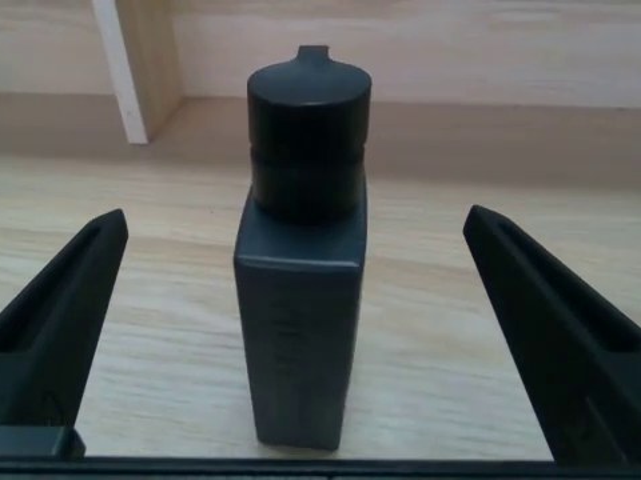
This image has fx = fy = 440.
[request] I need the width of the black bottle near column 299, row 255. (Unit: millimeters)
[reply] 33
